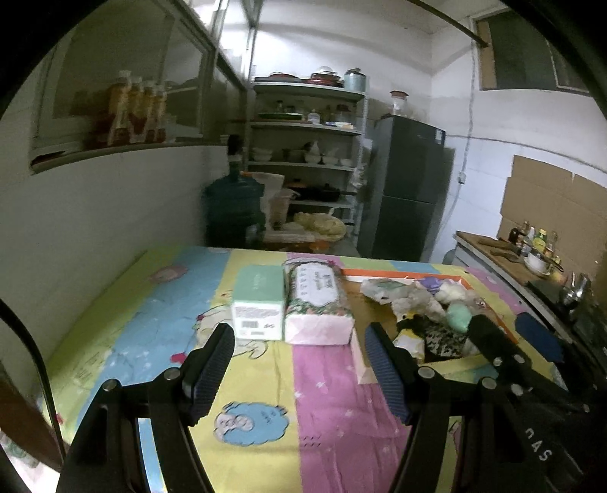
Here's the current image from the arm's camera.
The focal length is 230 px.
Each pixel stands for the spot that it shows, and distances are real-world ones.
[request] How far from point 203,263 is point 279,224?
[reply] 112.9 centimeters
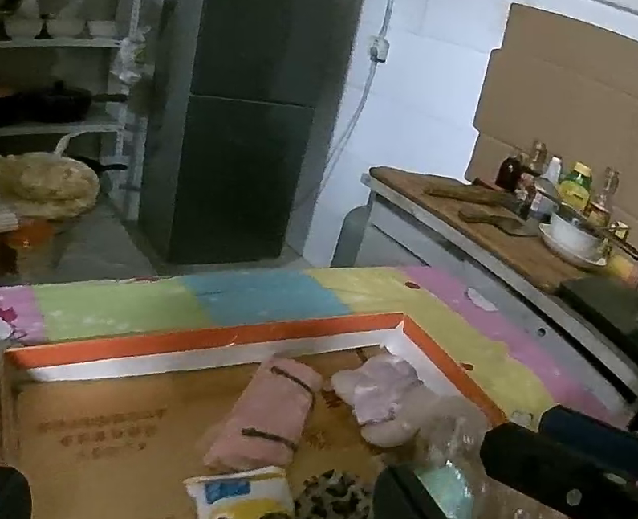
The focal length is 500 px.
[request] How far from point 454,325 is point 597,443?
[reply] 29.9 centimeters
